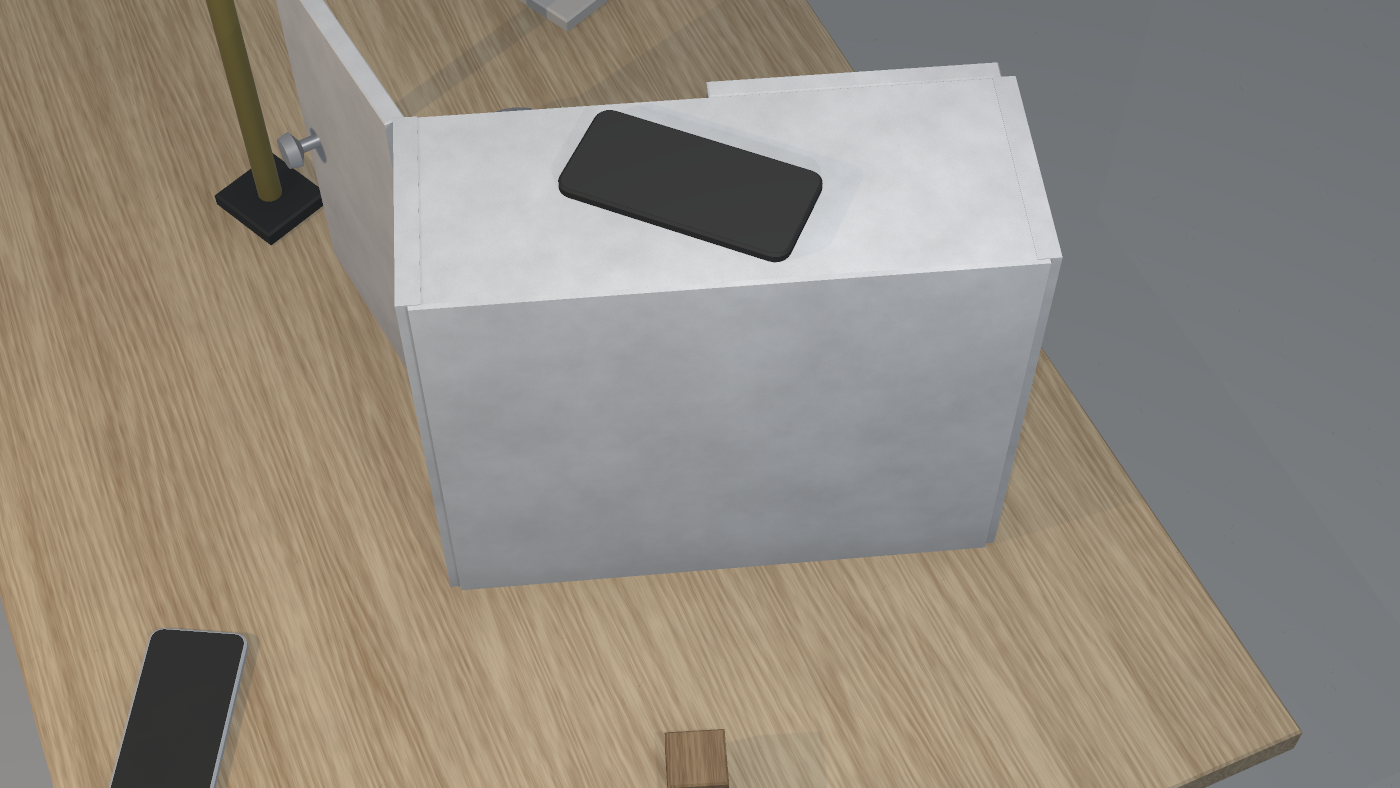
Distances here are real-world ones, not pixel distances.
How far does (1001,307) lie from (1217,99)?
1.509 metres

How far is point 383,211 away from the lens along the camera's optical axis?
1.384 metres

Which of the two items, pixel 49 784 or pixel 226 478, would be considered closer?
pixel 226 478

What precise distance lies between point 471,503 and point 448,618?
12.2cm

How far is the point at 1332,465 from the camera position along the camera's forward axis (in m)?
2.286

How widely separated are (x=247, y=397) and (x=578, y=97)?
0.405 metres

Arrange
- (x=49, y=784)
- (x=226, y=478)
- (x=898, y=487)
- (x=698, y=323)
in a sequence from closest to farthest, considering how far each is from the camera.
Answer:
(x=698, y=323), (x=898, y=487), (x=226, y=478), (x=49, y=784)

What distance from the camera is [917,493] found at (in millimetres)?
1403

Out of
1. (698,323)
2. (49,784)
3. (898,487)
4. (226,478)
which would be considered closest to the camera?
(698,323)

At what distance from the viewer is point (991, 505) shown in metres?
1.426

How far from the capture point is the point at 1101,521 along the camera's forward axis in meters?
1.488

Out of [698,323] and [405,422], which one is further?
[405,422]

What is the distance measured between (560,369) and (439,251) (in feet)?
0.351

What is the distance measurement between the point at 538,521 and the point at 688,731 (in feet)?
0.588

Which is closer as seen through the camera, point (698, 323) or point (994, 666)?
point (698, 323)

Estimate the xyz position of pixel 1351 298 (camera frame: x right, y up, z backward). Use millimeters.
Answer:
(796, 117, -2427)

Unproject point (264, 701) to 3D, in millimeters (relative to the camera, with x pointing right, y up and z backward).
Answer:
(-307, -217, -1399)

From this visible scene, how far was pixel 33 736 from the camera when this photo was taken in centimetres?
208.4

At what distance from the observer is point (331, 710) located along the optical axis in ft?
4.579

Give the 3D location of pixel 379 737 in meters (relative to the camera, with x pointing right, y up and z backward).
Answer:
(-0.223, -0.239, -1.384)

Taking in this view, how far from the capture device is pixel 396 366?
1568 mm

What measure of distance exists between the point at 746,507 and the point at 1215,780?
380 millimetres

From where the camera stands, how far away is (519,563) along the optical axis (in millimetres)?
1429
